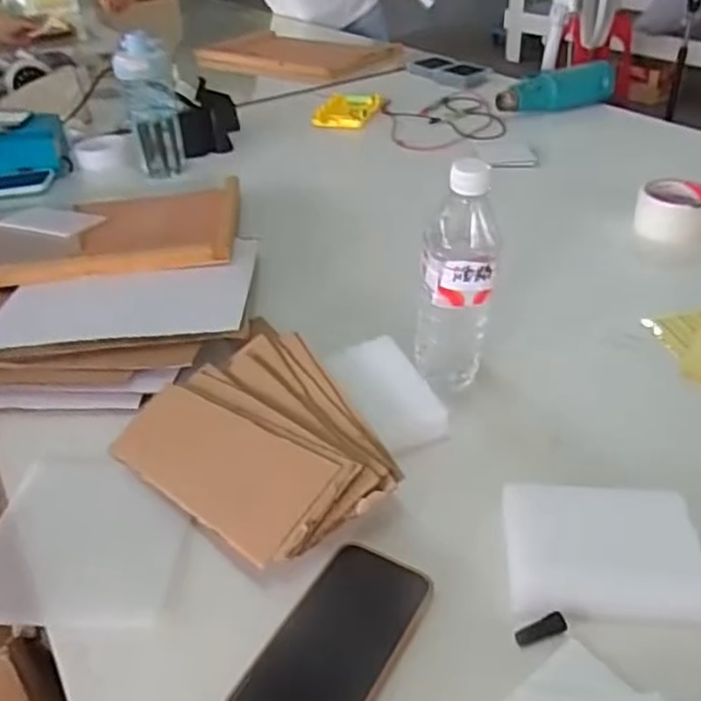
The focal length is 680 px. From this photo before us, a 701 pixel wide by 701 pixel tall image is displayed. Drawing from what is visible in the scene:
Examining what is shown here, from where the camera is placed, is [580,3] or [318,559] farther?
[580,3]

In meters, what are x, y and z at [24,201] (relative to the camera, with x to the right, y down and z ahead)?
(-0.502, -0.229, 1.045)

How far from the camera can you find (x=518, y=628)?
1.486ft

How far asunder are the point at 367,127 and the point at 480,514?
0.921m

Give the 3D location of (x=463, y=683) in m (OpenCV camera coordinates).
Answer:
(0.071, 0.211, 0.429)

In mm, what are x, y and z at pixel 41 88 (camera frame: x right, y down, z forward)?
(-610, -517, 1340)

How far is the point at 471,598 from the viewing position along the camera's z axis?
0.474m

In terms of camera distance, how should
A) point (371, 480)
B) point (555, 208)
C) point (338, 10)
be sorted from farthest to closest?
point (338, 10), point (555, 208), point (371, 480)

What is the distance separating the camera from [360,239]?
1.023m

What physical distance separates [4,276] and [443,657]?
2.205ft

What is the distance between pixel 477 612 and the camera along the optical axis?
0.465m

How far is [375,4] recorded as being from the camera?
85.37 inches

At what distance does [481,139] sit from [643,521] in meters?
0.863

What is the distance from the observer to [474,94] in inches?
54.70

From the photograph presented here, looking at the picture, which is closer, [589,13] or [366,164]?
[366,164]

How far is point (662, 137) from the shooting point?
109.6 cm

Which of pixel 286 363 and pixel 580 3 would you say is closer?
pixel 286 363

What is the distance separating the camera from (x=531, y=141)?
3.801ft

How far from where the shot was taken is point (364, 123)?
4.179ft

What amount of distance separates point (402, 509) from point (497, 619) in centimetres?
10.8

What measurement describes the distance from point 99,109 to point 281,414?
3.568 ft

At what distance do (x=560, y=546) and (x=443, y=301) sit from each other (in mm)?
220

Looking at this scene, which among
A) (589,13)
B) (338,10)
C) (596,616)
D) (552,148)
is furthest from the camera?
(338,10)
